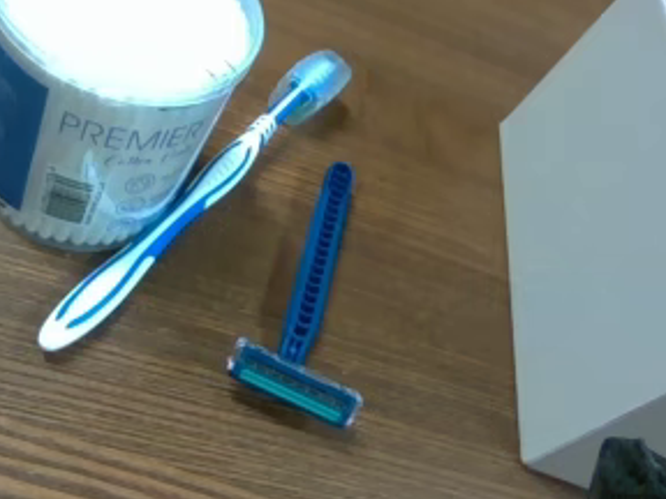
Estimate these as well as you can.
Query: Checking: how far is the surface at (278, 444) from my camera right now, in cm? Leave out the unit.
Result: 23.8
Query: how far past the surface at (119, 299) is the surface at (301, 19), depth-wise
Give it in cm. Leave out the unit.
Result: 14.0
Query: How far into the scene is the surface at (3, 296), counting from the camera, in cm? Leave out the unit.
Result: 22.0
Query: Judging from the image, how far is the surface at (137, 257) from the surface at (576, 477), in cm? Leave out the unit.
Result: 16.9
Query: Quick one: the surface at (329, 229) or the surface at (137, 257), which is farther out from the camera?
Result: surface at (329, 229)
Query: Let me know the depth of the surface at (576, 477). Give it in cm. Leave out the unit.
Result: 27.7
